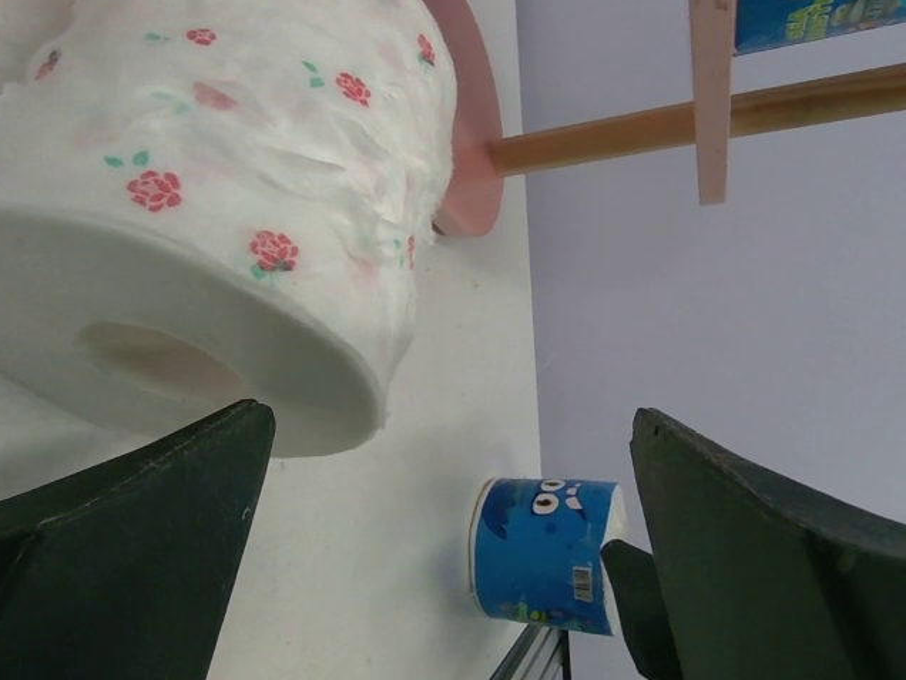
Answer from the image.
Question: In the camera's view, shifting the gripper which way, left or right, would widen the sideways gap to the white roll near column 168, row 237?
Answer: right

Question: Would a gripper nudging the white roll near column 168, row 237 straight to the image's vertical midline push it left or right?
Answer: right

